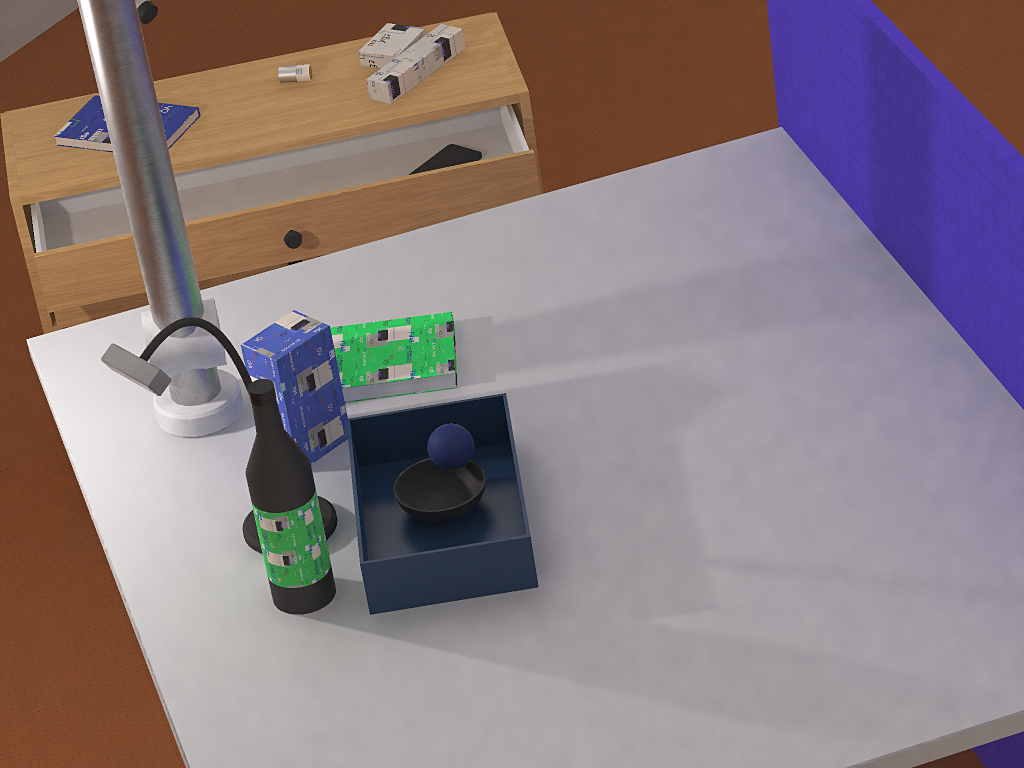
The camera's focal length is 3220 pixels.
[request] Estimate how far from the lens the book located at (x=396, y=357) is.
[reply] 4.16 m.
[request] Need depth of the ball located at (x=450, y=447) from the camera.
[reply] 3.88 m.
[request] For this image, determine the depth of the spot at pixel (x=275, y=19).
[reply] 6.63 m.
[request] Distance from camera to the bowl located at (x=439, y=490): does it exceed 9 m? Reply YES or NO.
[reply] NO.
